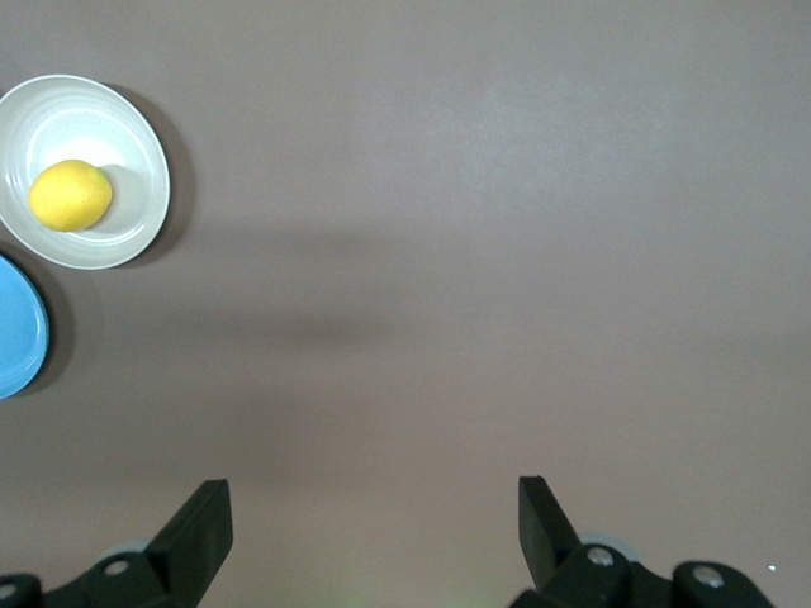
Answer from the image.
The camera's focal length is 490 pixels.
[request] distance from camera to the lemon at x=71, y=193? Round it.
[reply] Around 48 centimeters
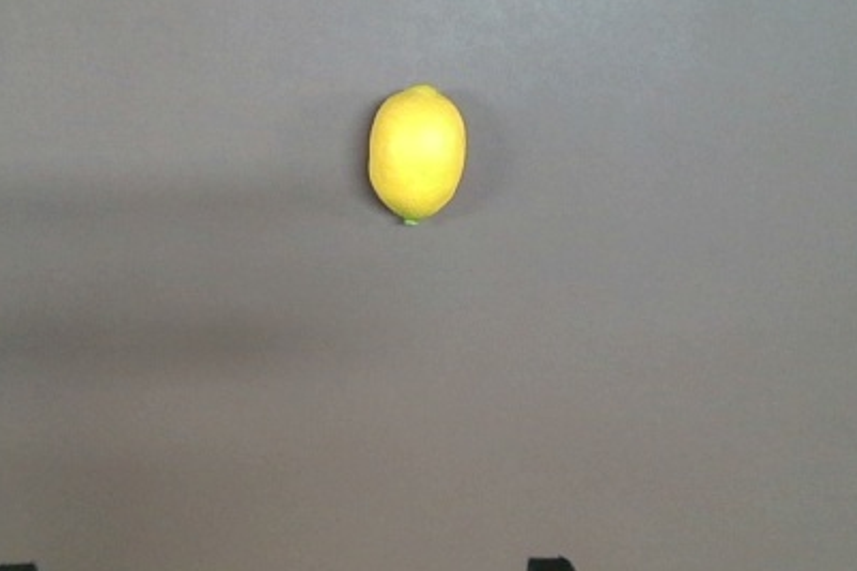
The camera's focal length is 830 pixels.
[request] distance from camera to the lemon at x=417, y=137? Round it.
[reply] Around 52 centimeters
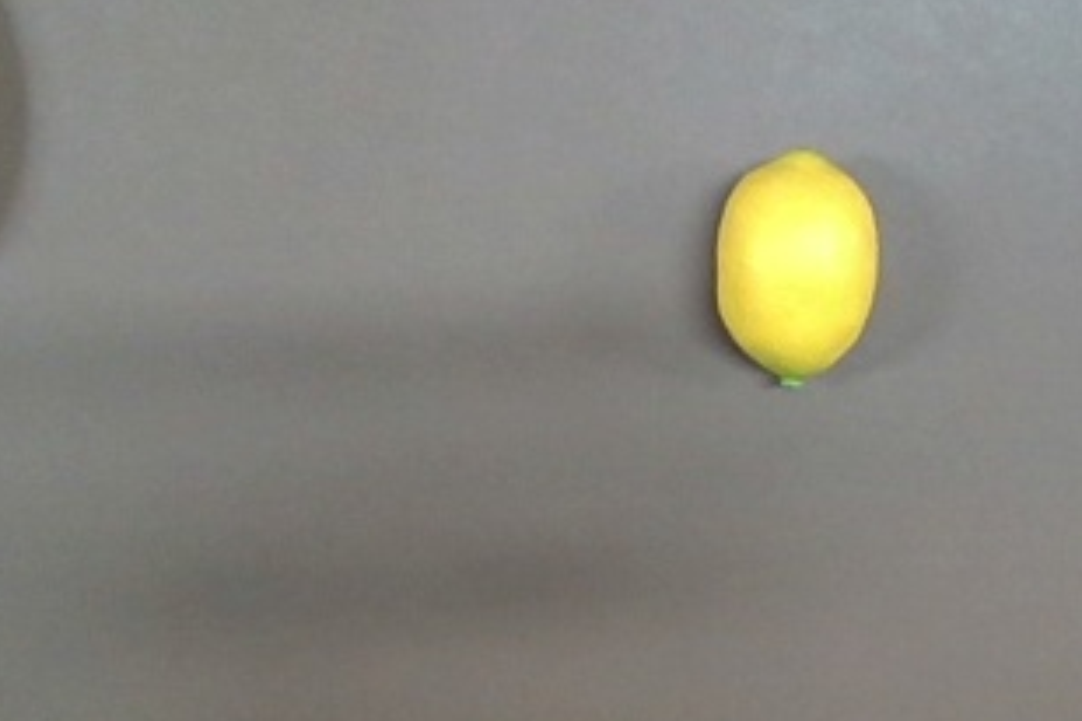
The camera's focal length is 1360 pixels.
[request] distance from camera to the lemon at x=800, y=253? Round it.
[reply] Around 50 centimeters
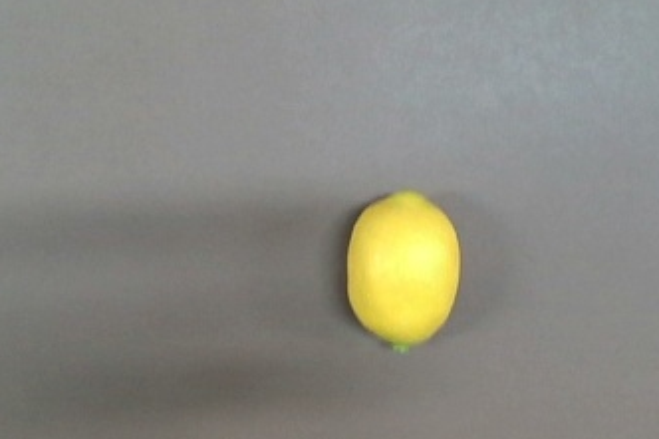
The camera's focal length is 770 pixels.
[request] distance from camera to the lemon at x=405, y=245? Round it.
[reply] Around 41 centimeters
